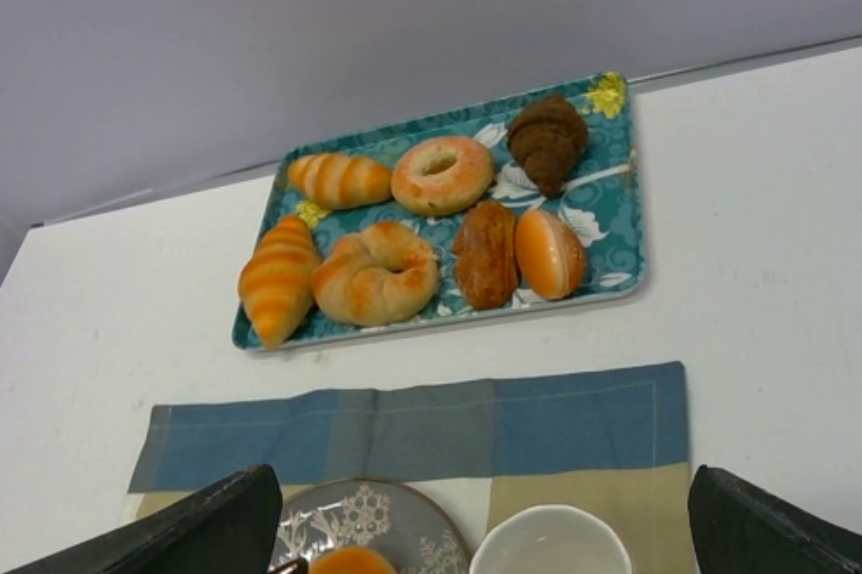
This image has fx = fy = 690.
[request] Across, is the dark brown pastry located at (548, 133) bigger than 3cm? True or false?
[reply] true
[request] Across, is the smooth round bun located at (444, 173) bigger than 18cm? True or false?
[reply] false
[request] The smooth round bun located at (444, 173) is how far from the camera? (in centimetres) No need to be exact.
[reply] 62
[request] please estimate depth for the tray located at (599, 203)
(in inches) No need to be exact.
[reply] 23
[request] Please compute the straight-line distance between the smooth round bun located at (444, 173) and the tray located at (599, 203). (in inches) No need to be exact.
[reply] 6
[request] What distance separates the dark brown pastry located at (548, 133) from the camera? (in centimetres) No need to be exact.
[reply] 59
